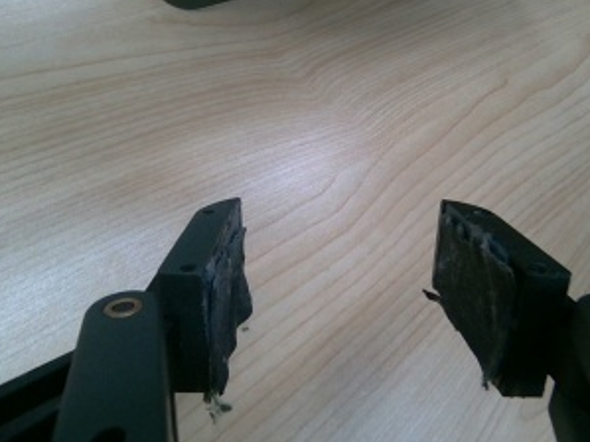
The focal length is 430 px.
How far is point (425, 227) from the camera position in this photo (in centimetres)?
19.6

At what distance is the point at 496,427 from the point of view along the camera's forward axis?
0.565 feet

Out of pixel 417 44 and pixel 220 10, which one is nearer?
pixel 220 10

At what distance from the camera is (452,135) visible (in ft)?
0.746

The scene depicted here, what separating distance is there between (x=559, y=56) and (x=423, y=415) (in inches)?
10.96

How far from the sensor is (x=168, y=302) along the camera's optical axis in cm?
7.4

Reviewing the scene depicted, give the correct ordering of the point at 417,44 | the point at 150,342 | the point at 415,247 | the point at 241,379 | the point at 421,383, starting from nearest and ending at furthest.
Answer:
the point at 150,342
the point at 241,379
the point at 421,383
the point at 415,247
the point at 417,44

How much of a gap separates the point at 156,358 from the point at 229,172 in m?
0.114

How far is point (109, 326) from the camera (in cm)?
6.6

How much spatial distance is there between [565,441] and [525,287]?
2.5 centimetres

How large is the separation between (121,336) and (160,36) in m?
0.150

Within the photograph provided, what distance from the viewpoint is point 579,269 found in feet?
0.751

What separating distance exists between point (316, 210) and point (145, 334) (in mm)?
119

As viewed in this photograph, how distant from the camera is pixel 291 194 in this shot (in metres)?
0.174

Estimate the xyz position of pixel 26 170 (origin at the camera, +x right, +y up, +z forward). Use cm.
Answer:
(-8.6, 1.6, 13.8)

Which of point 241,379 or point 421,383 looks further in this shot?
point 421,383

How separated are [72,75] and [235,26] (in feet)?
0.249

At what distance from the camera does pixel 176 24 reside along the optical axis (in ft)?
0.599

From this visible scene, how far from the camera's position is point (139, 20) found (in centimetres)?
17.6

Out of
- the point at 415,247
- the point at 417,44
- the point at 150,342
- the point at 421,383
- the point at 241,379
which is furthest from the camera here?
the point at 417,44

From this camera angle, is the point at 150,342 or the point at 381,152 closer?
the point at 150,342

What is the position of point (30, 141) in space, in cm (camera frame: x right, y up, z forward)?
(-8.7, 2.6, 14.2)

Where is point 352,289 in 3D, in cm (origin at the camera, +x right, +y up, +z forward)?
(2.3, -2.7, 16.9)
